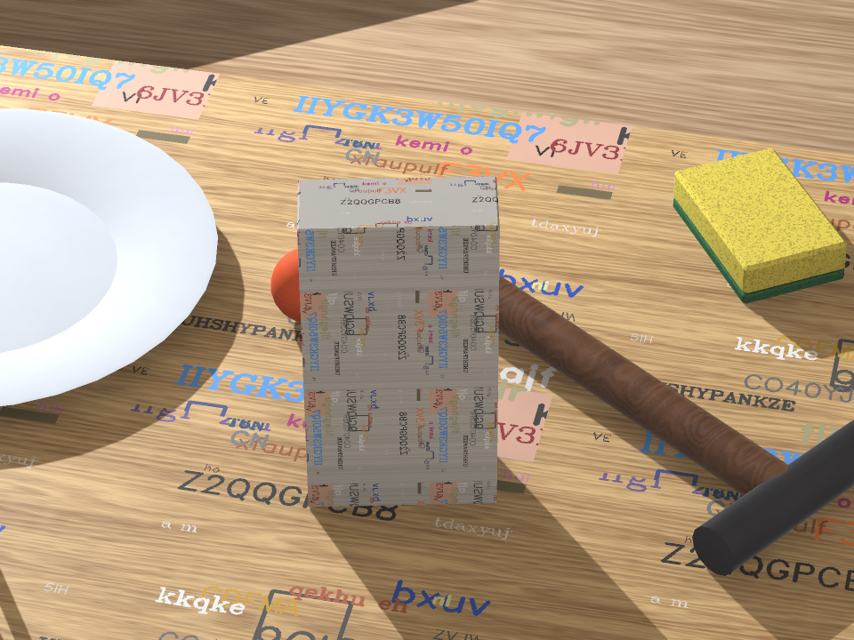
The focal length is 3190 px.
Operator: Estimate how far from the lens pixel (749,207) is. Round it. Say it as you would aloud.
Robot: one hundred seventy centimetres
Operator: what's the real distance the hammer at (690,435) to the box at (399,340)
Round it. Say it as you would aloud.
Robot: seventeen centimetres
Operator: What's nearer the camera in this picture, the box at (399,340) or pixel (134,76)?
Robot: the box at (399,340)
